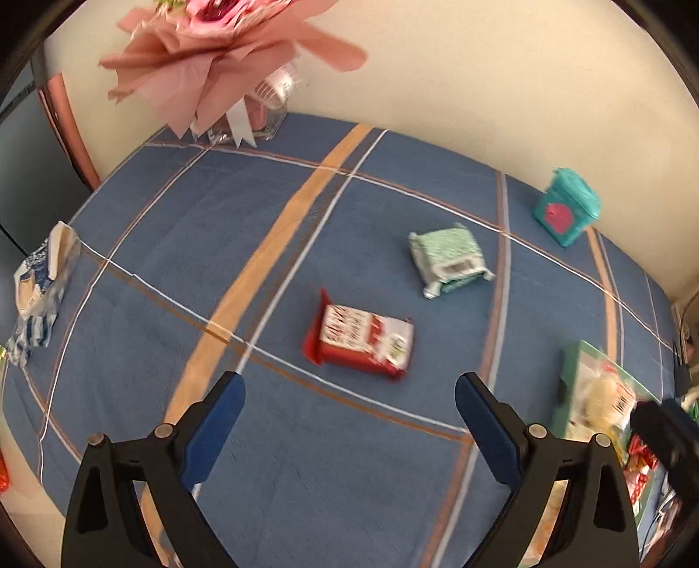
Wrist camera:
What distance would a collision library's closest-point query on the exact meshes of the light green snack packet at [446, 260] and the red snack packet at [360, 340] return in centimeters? about 4.3 cm
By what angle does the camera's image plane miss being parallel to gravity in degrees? about 60 degrees
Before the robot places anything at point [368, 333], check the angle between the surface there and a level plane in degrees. about 1 degree
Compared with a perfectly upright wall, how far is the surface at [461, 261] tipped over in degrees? about 85 degrees
